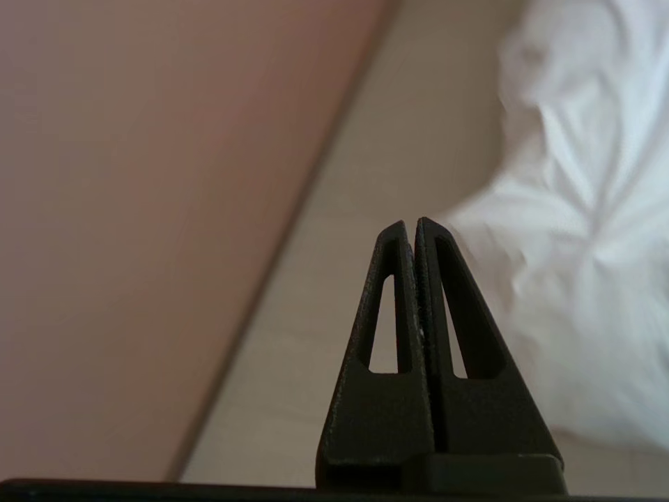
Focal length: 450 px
[request] How much deeper does the floor at column 357, row 208 sit in the image than point column 44, row 167? In feet, please. Leave out the unit.
[reply] 2.3
[request] depth of the pink wall at column 100, row 208
In feet, please. Leave out the unit.
[reply] 2.4
[request] Would you say point column 406, row 108 lies more than 2ft from where the camera is?
[reply] Yes
[request] Please identify which of point column 336, row 185 and point column 201, row 434 is nearest the camera.
[reply] point column 201, row 434
[request] Point column 374, row 49 is how far from the camera? In feet, please. Leave out the unit.
[reply] 6.4
[request] From where the camera stands, is point column 240, row 416 or point column 312, row 196 closer?
[reply] point column 240, row 416
[request] If you measured straight from the floor at column 357, row 208 to the pink wall at column 100, row 208 with a ruler, what would you get? In feet, please. Leave out the unit.
[reply] 2.5
